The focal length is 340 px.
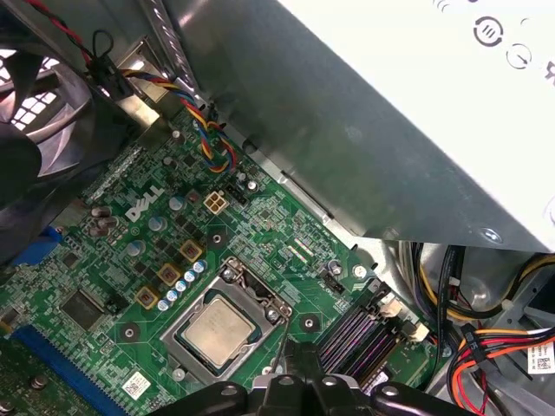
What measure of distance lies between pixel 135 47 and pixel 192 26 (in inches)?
2.45

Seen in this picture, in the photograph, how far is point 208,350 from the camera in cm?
19.9

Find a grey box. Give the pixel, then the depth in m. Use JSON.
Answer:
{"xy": [389, 112], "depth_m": 0.073}

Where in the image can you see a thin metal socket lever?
[280, 351]

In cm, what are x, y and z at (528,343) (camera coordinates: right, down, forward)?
(12.5, 6.6, 16.9)

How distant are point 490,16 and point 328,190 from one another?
0.355ft

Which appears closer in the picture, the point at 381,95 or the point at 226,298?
the point at 381,95

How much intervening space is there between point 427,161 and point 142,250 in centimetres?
17.4

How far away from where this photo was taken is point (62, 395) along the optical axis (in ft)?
0.589

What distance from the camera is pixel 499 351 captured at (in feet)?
0.560

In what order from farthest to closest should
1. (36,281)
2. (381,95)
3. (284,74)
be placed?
(36,281), (284,74), (381,95)

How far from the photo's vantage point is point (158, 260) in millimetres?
205

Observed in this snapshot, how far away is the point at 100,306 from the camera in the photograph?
20.2 cm

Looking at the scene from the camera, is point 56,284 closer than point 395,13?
No

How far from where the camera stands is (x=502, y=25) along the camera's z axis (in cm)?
7.2

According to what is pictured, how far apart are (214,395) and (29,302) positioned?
0.534 feet

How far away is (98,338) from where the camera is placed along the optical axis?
0.660 feet

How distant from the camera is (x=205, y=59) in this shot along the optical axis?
146mm

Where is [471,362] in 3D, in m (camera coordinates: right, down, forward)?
(0.100, 0.078, 0.176)
